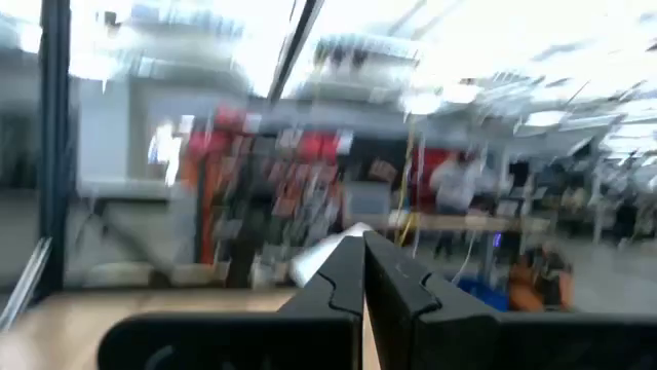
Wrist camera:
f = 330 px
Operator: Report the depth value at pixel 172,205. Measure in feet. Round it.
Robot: 8
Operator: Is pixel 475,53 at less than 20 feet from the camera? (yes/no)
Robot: yes
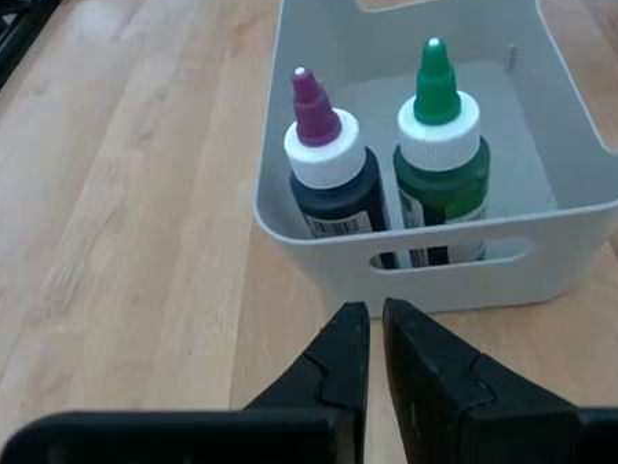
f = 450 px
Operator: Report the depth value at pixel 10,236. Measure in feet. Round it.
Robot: 1
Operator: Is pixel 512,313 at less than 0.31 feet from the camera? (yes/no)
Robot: no
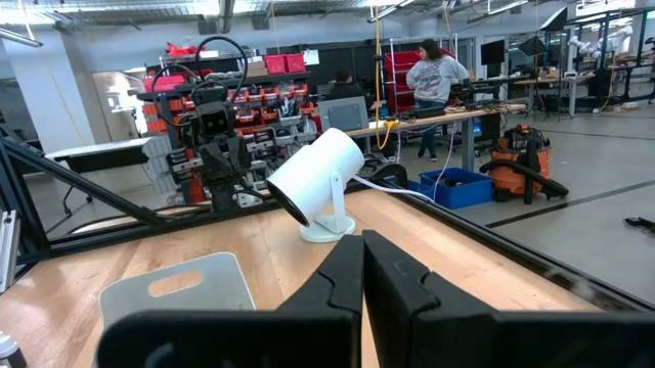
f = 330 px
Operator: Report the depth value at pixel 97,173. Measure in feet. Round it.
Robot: 11
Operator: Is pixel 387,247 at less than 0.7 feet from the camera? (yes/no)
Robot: yes
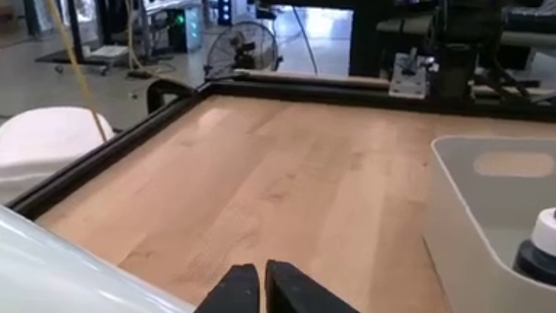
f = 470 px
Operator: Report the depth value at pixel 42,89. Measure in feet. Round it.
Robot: 11
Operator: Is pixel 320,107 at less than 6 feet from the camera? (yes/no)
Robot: yes
